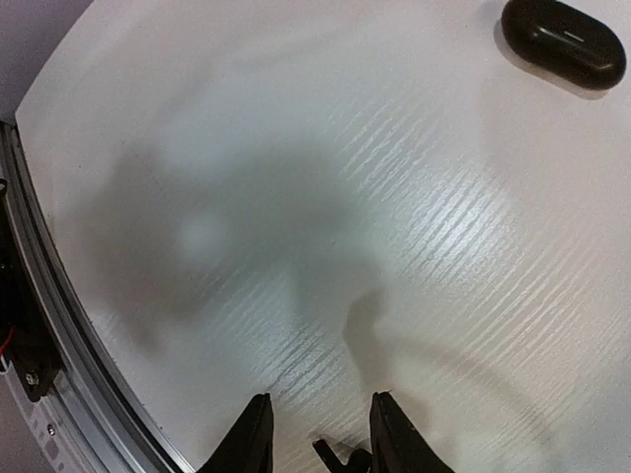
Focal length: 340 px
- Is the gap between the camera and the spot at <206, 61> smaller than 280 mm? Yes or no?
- yes
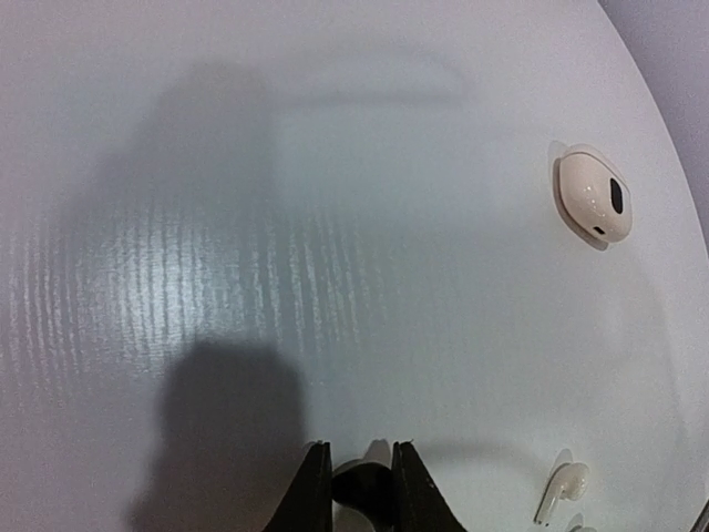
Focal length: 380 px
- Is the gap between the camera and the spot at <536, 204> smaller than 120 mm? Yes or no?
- no
